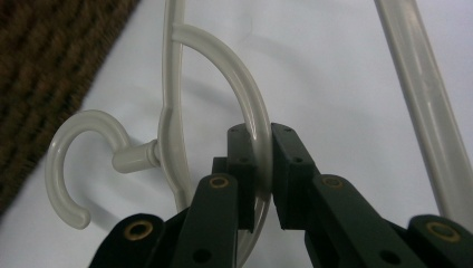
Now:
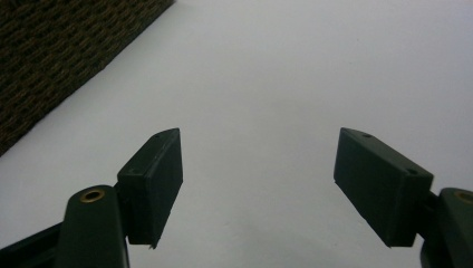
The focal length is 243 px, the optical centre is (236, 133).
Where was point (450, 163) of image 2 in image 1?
out of view
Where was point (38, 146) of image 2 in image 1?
out of view
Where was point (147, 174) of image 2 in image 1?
on the gripper
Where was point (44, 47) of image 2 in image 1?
out of view
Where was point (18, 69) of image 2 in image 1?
out of view
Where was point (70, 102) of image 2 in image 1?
[39, 193]
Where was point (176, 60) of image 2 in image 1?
[236, 109]
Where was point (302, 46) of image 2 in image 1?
out of view
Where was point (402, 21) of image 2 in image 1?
out of view
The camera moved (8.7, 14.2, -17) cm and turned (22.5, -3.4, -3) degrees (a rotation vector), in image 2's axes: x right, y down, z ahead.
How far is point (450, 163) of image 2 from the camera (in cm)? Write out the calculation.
Match in image 1: out of view, so can't triangulate
Estimated depth ≈ 17.3 cm
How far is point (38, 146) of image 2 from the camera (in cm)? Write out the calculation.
Match in image 1: out of view, so can't triangulate
Estimated depth ≈ 28.5 cm
